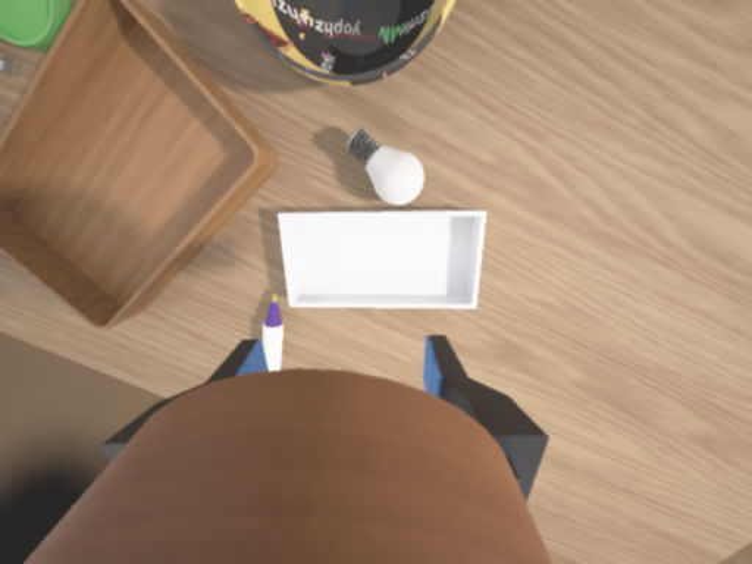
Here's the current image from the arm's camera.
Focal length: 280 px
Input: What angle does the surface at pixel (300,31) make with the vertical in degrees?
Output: Approximately 38°.
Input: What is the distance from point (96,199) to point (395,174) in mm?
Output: Approximately 223 millimeters.
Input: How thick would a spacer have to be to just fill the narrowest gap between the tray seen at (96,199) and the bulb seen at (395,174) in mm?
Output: Approximately 50 millimeters.
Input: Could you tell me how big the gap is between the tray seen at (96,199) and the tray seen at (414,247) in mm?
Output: Approximately 25 millimeters.
